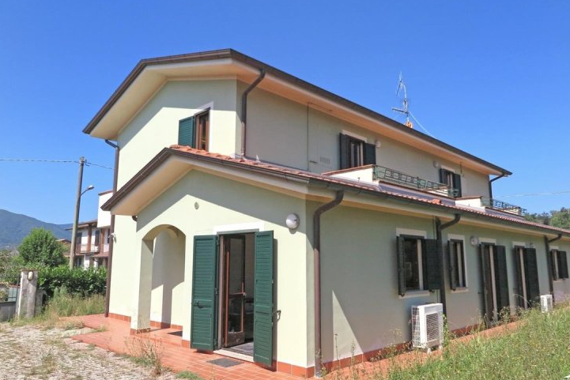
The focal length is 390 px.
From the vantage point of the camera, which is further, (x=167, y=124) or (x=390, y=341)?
(x=167, y=124)

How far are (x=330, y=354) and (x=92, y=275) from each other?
1312 cm

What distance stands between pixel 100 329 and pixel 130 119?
7369mm

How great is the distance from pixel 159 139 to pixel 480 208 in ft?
38.4

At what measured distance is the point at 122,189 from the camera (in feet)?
32.2

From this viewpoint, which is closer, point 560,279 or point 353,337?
point 353,337

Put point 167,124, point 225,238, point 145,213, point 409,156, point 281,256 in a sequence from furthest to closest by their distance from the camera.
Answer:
point 409,156 > point 167,124 > point 145,213 > point 225,238 > point 281,256

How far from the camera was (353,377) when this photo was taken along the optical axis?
16.2 feet

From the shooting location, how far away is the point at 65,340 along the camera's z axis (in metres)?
9.84

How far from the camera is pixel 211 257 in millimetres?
8218

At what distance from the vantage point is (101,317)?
1387cm

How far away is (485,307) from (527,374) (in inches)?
294

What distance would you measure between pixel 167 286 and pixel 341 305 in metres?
6.58

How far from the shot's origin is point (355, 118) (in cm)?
1273

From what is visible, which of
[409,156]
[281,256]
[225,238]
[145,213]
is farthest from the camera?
[409,156]

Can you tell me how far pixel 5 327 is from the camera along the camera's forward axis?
12.0m

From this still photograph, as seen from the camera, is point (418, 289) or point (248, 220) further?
point (418, 289)

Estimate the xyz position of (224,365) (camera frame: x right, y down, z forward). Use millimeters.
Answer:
(-1094, 3195, 7209)

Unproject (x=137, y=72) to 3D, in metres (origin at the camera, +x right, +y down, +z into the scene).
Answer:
(-4.45, -3.57, 11.98)

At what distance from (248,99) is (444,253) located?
647 cm

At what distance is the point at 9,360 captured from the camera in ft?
25.9

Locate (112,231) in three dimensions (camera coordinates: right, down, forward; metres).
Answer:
(-6.29, 1.53, 14.47)

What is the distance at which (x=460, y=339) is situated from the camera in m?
9.35
